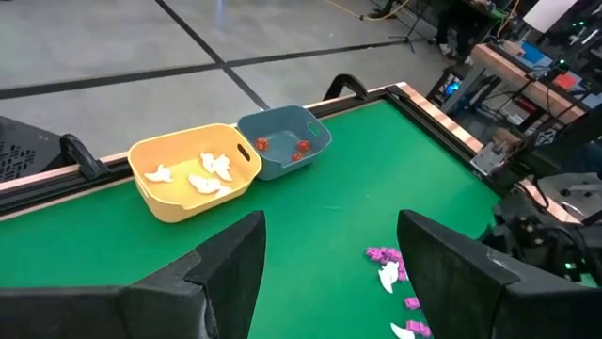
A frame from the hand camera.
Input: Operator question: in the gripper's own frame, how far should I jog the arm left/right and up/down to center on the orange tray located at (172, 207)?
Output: It's 0.164 m to the left and 0.104 m down in the gripper's frame.
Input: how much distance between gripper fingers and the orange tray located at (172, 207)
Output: 0.293 m from the fingertips.
